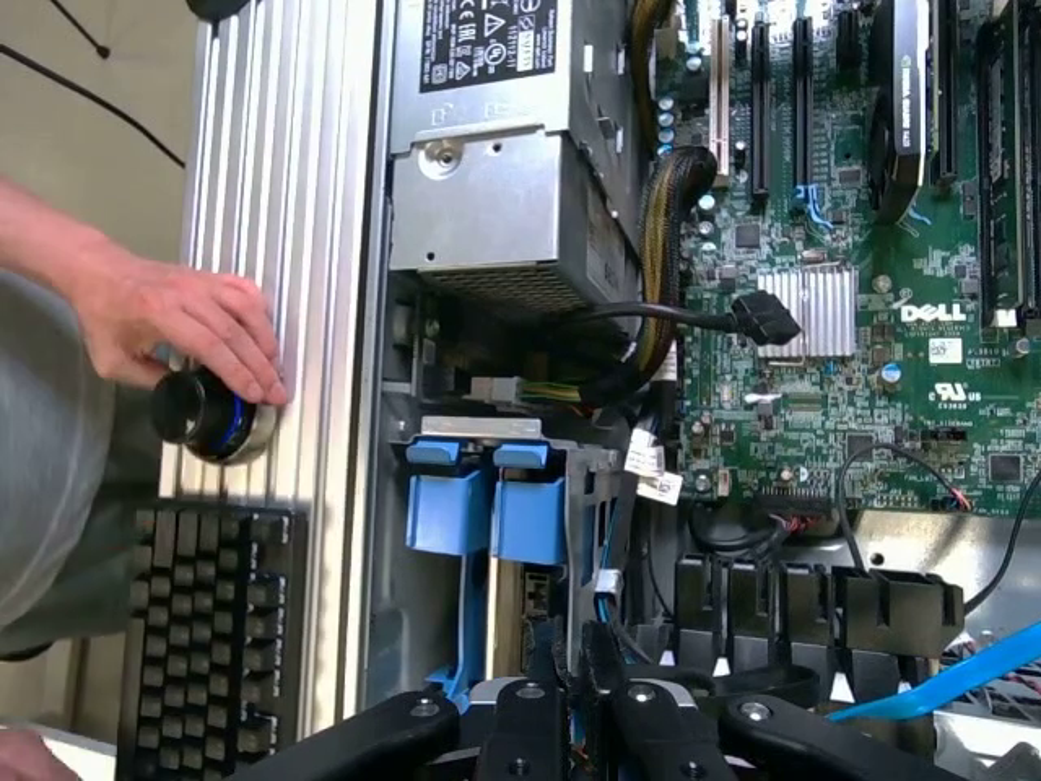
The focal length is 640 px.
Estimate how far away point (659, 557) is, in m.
0.333
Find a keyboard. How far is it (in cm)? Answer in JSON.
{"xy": [212, 663], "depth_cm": 40.5}
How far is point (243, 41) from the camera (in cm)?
48.9
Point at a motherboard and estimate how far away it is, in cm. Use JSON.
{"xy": [901, 272], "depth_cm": 30.7}
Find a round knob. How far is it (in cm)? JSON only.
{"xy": [197, 414], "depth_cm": 39.9}
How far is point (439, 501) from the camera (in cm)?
22.5
